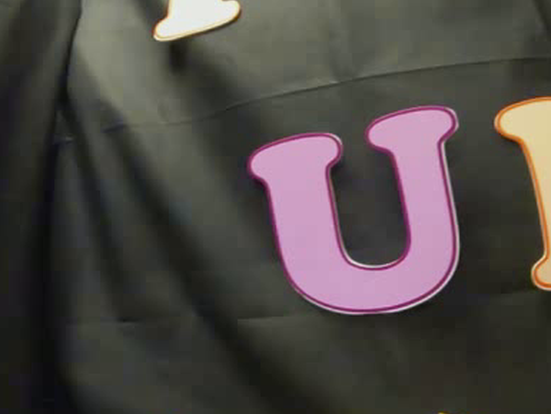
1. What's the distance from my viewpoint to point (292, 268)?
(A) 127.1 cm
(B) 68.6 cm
(B) 68.6 cm
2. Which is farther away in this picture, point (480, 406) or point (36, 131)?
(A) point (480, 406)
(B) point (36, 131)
(B) point (36, 131)
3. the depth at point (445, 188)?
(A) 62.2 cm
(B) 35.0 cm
(A) 62.2 cm
